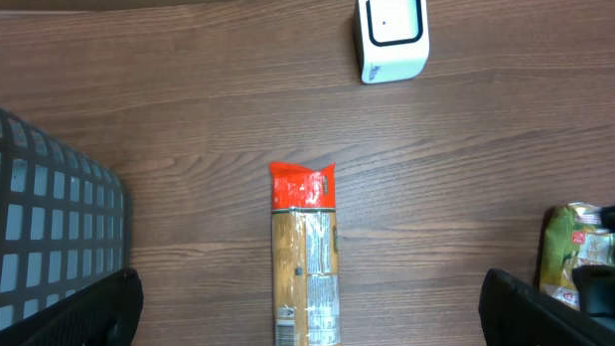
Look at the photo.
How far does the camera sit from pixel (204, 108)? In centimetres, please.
48.3 centimetres
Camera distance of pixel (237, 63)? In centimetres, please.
49.8 centimetres
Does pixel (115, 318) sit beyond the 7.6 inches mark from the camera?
no
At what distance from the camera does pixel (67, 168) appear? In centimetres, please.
30.5 centimetres
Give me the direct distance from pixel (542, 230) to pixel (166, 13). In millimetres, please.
653 millimetres
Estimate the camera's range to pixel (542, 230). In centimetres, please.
44.4 centimetres
